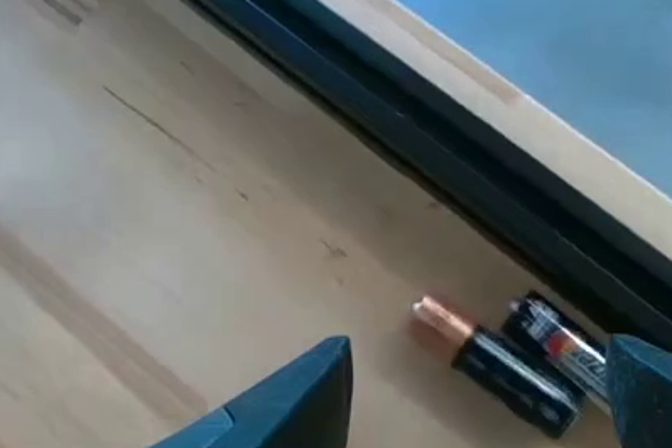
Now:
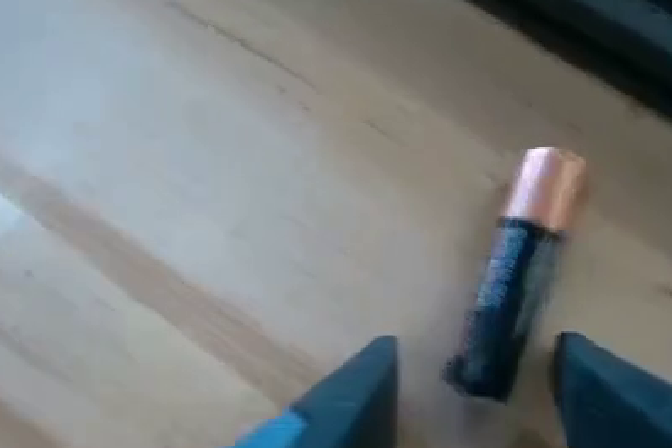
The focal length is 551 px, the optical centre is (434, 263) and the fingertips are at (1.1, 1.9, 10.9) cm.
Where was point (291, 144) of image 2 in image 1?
[184, 205]
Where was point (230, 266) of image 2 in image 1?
[126, 294]
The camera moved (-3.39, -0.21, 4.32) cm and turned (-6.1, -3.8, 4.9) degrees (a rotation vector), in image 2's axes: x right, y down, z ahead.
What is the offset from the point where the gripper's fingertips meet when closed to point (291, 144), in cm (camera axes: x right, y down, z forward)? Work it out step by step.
Match in image 1: (184, 205)
Lens distortion: small
Without the rotation = (184, 205) rotated by (6.1, 3.8, -4.9) degrees = (217, 167)
Disparity in x = 217 - 291 = -74 px
Pixels from centre = 217 - 434 = -217 px
Depth = (focal length × move right - pixels from centre × move ahead) / disparity = (551 × (-3.39) - (-217) × 4.32) / (-74) = (-1867.89 - (-937.44)) / (-74) = -930.45 / (-74) = 12.6 cm
Right of the camera = (x - centre x) × depth / focal length = (291 - 434) × 12.6 / 551 = -3.3 cm
Down from the camera = (y - centre y) × depth / focal length = (144 - 263) × 12.6 / 551 = -2.7 cm
Offset = (right, down, depth) - fingertips = (-3.3, -2.7, 12.6) - (1.1, 1.9, 10.9) = (-4.4, -4.6, 1.7) cm
Would closing now pinch that exact spot? no
